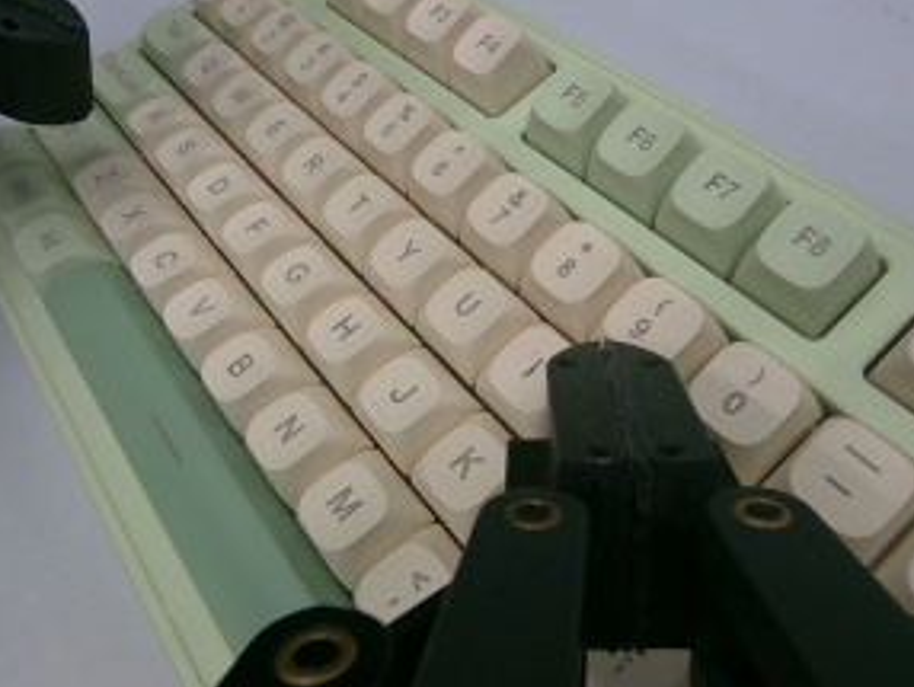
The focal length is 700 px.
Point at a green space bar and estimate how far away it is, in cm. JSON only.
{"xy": [247, 554], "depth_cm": 11.4}
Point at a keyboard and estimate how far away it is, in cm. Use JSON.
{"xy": [372, 199], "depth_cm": 14.5}
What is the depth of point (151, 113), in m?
0.178
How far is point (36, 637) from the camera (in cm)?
14.2
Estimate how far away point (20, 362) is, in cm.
18.2
